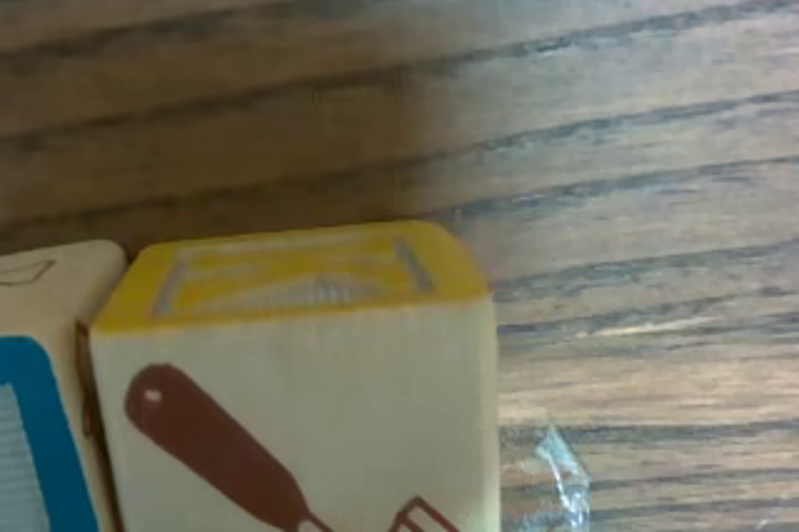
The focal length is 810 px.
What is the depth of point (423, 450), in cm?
6.1
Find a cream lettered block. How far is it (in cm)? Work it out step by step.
Pixel: (293, 348)
Edge pixels: (113, 463), (493, 427)
Size in pixels = sqrt((493 - 113)^2 + (463 - 427)^2) = 382 px
Actual size: about 2.9 cm
Distance from the camera = focal length * actual size / size in pixels = 810 * 2.9 / 382 = 6.1 cm
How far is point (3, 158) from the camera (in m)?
0.08
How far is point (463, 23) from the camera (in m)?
0.08
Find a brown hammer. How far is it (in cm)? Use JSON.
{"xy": [176, 413], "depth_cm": 6.0}
